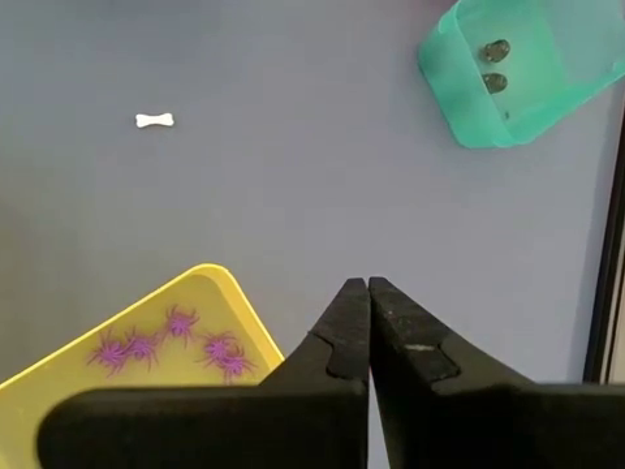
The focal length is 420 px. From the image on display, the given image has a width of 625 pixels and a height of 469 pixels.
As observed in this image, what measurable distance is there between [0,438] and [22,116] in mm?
209

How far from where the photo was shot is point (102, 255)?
30.0 cm

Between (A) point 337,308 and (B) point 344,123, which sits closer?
(A) point 337,308

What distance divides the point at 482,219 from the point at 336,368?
0.380 meters

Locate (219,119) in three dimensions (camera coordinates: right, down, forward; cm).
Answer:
(-7.1, -8.8, 32.8)

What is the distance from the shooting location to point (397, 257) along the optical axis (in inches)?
14.76

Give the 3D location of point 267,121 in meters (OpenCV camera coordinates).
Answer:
(-0.036, -0.090, 0.340)

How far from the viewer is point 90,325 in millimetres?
297

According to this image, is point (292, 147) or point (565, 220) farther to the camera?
point (565, 220)

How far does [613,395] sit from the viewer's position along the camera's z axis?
0.034 m

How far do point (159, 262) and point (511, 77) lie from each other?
0.376 m

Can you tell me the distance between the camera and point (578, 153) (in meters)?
0.451

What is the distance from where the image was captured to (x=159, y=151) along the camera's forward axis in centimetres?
31.3

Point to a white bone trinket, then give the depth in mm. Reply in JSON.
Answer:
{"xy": [154, 120], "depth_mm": 310}

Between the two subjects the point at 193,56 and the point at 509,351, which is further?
the point at 509,351

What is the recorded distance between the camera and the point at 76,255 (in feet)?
0.967

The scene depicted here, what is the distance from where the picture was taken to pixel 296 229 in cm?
34.5

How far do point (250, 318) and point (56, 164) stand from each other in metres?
0.169
